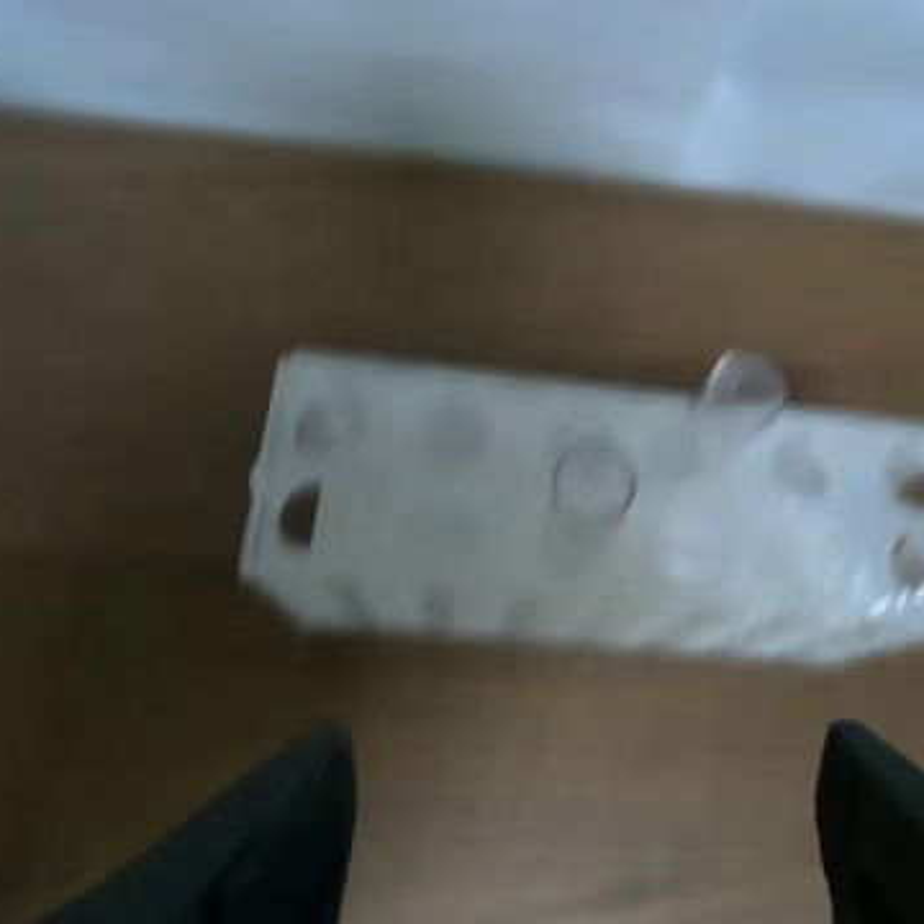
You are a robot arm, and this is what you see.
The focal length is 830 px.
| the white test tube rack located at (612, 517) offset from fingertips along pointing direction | 109 millimeters. |
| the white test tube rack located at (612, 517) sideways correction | Right: 4 millimeters. |
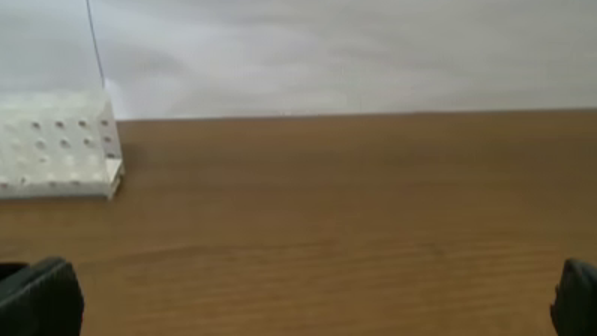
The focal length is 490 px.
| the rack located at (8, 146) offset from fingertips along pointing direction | 277 millimeters. |
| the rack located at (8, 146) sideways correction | Left: 300 millimeters. |
